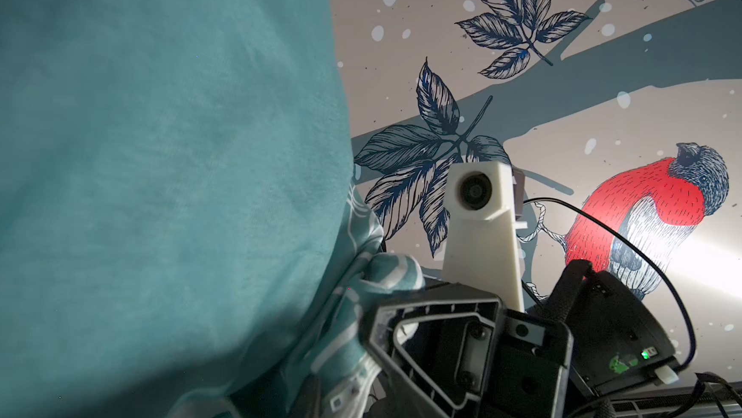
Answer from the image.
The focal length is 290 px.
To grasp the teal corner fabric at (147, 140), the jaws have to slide left.
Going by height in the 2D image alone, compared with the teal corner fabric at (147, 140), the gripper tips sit lower.
